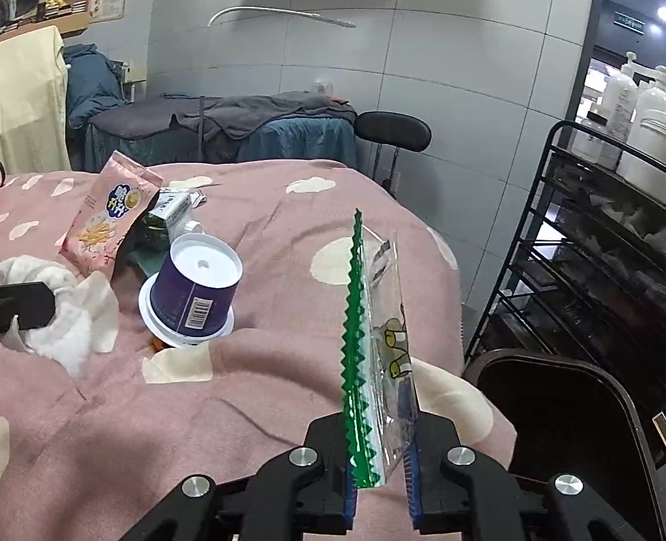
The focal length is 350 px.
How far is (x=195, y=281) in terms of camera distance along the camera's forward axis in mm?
246

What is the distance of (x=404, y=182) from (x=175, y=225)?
4.038 ft

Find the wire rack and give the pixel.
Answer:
(630,278)

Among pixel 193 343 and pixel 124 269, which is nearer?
pixel 193 343

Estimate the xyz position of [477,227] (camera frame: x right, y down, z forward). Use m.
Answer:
(0.562, -0.178, 1.289)

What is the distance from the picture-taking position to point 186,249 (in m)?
0.267

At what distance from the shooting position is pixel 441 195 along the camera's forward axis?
1.337m

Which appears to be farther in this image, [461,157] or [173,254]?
[461,157]

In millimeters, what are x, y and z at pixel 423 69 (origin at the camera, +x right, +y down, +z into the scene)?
(321, -789, 1170)

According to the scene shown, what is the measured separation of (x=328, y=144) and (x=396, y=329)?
118.8 cm

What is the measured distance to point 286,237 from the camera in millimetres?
360

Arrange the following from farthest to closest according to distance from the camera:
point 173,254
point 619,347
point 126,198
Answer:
1. point 619,347
2. point 126,198
3. point 173,254

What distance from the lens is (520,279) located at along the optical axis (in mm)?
754

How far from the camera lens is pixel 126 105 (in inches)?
75.39

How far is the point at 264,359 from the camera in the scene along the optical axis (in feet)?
0.693

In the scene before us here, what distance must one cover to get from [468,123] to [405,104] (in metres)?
0.272

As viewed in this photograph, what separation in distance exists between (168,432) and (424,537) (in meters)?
0.143

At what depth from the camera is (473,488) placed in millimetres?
61
